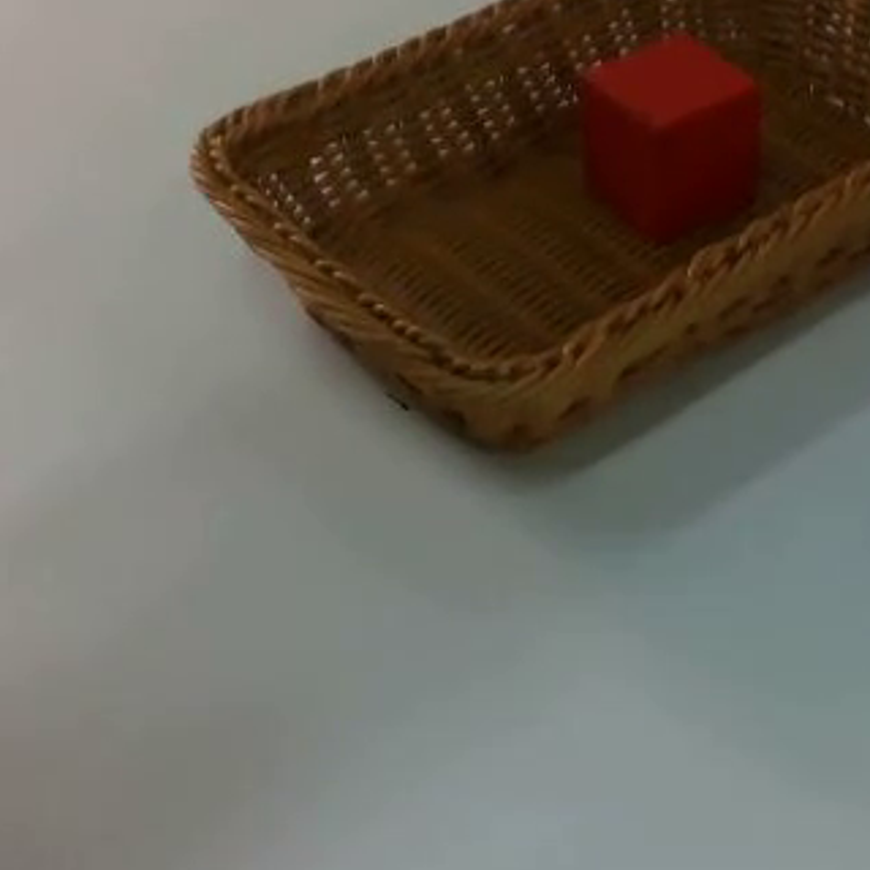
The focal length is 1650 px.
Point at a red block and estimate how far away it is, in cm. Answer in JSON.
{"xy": [670, 110], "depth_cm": 60.2}
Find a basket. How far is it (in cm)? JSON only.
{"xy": [411, 180], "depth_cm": 65.5}
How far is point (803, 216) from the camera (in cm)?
57.0
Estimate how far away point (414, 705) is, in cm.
51.1
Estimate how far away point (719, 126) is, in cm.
61.2
